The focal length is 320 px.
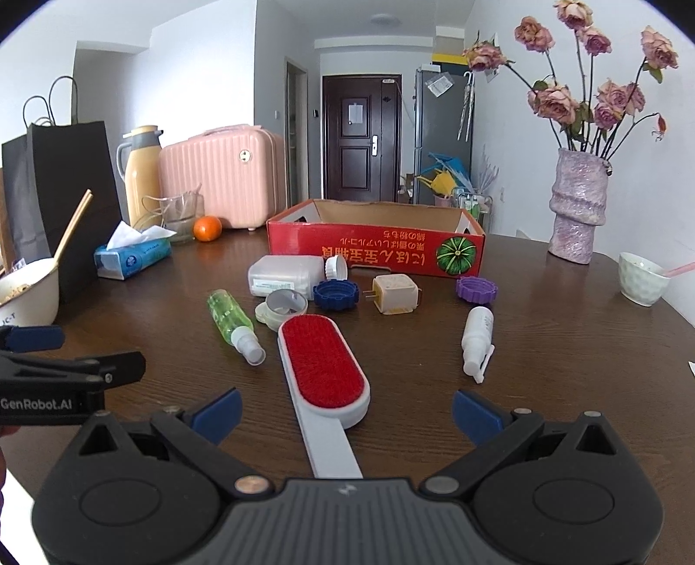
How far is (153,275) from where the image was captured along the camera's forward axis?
1.597ft

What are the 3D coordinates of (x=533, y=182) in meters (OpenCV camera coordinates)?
(0.869, -0.618, 1.250)

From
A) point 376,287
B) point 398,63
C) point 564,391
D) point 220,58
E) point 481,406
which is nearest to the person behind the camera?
point 481,406

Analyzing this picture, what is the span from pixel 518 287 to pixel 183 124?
334.6cm

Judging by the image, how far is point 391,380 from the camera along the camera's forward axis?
26.6 cm

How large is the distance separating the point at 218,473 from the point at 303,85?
15.042 ft

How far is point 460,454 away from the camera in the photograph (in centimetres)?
19.6

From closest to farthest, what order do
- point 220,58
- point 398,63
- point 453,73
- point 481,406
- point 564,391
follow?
point 481,406 < point 564,391 < point 220,58 < point 453,73 < point 398,63

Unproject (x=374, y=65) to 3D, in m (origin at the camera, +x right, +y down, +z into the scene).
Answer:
(0.377, -3.610, 3.674)

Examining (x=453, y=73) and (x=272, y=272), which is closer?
(x=272, y=272)

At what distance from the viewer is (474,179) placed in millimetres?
2542

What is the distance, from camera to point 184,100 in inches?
93.40

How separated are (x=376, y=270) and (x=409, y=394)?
26.3cm

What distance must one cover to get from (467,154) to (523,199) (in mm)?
1631

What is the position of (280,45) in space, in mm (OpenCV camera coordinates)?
(-736, -2915, 2545)

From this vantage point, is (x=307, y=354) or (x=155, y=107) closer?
(x=307, y=354)

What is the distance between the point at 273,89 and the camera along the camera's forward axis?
2687 mm

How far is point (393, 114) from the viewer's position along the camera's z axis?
4044 millimetres

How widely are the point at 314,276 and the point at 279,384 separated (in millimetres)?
163

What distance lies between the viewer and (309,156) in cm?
398.5

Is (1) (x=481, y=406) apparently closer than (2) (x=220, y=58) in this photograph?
Yes

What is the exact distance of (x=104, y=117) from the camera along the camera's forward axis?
249.4 centimetres

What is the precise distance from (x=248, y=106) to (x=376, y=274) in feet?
9.176
